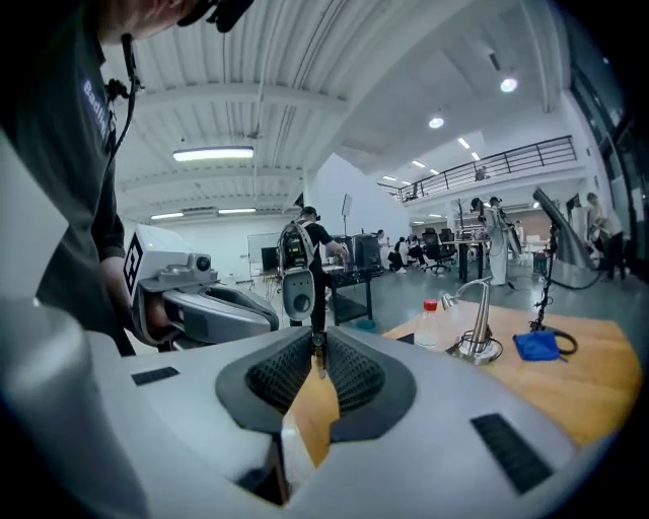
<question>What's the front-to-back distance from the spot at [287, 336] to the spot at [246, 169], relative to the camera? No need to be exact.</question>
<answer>roughly 261 centimeters</answer>
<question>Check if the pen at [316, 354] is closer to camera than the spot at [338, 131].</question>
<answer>yep</answer>
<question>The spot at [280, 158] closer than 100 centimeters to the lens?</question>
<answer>nope</answer>
